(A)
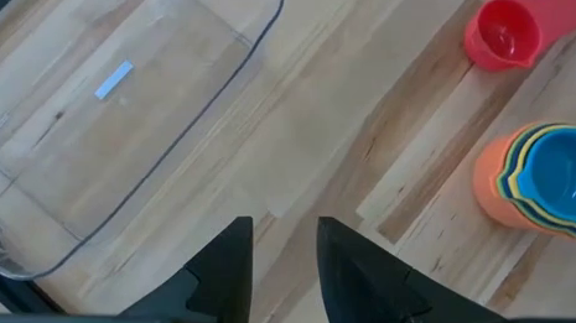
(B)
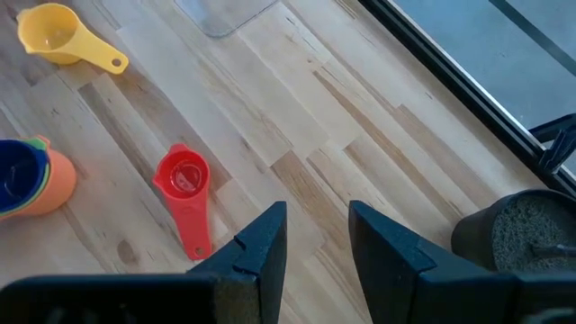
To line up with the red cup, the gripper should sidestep left.
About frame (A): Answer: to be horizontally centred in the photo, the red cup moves left.
